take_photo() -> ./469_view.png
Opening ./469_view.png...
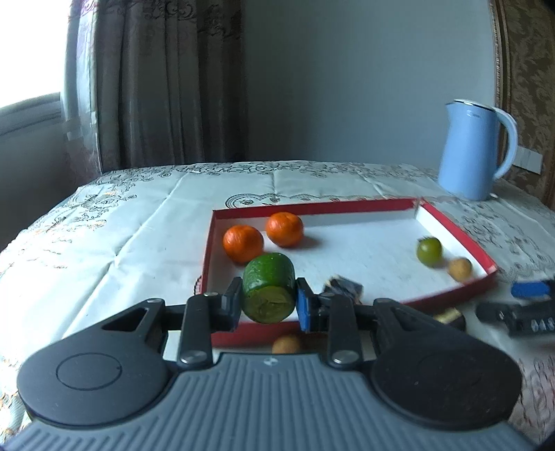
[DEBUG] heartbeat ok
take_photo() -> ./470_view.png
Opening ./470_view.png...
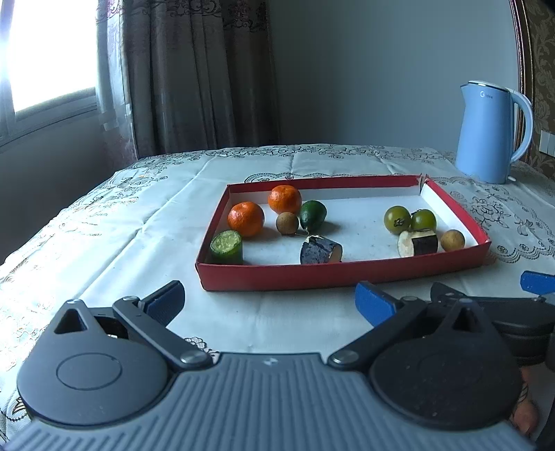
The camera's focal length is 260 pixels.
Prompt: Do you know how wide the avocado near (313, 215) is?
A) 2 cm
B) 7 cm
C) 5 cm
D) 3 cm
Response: D

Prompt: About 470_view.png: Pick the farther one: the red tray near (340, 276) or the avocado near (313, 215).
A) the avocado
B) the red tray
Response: A

